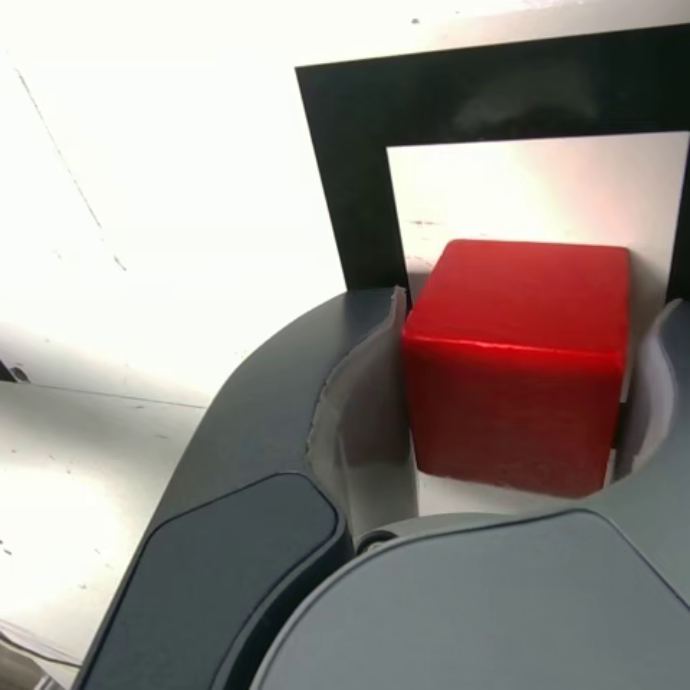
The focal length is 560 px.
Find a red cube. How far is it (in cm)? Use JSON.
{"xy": [515, 329], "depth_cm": 10.2}
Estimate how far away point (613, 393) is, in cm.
9.7
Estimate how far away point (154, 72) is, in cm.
13.2
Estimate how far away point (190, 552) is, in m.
0.067
